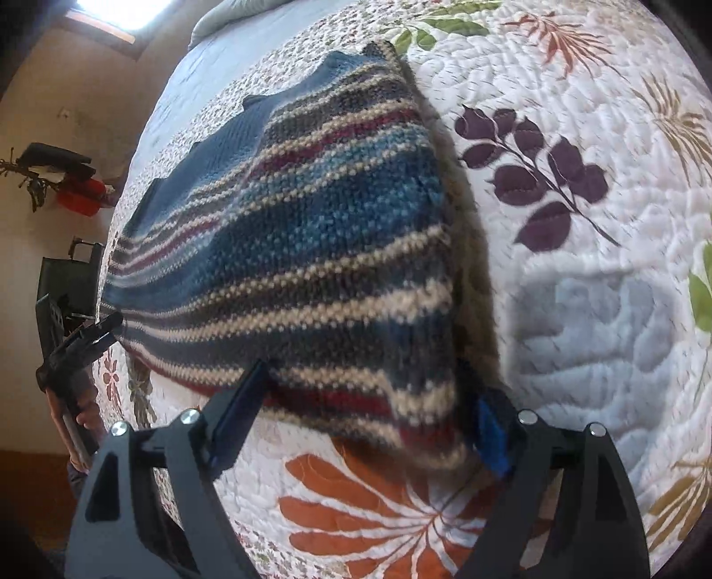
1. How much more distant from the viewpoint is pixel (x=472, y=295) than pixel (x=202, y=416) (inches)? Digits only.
1.5
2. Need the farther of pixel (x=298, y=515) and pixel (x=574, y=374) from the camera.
pixel (x=298, y=515)
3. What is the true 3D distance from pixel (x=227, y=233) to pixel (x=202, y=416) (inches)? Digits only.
3.5
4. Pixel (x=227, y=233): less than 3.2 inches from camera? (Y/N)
N
